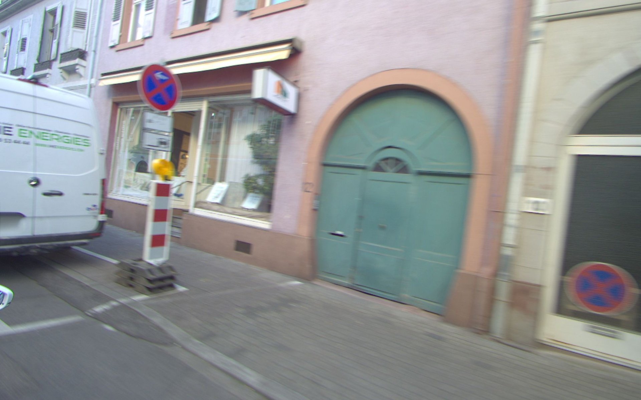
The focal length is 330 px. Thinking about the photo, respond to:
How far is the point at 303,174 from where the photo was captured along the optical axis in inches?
235

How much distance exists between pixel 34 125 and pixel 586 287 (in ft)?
24.4

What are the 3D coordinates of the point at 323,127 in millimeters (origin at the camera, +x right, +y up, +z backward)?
(32, 1387, -5845)

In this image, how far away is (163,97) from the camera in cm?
442

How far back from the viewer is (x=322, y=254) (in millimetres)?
5916

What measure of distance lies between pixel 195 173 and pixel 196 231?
2439mm

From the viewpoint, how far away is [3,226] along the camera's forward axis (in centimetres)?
422

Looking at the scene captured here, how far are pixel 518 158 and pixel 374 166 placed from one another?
82.7 inches

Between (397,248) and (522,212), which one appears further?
(397,248)

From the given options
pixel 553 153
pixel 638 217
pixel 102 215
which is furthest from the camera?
pixel 638 217

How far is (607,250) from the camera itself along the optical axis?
12193 mm

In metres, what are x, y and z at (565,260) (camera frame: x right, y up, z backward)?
(3.10, -0.63, -4.18)

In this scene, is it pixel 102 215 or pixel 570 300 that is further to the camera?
pixel 102 215

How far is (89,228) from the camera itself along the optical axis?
16.9 feet

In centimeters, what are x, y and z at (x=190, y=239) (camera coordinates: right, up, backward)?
(-297, -66, -744)

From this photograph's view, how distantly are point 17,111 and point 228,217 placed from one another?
12.3ft

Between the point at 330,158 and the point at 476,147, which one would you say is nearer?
the point at 476,147

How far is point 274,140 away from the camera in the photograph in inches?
278

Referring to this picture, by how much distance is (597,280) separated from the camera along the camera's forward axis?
13.0ft

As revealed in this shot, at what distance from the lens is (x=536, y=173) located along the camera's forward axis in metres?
4.18

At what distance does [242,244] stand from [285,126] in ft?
7.93

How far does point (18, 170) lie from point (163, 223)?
198 cm

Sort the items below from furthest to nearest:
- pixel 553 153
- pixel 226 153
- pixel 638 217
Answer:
pixel 638 217 → pixel 226 153 → pixel 553 153
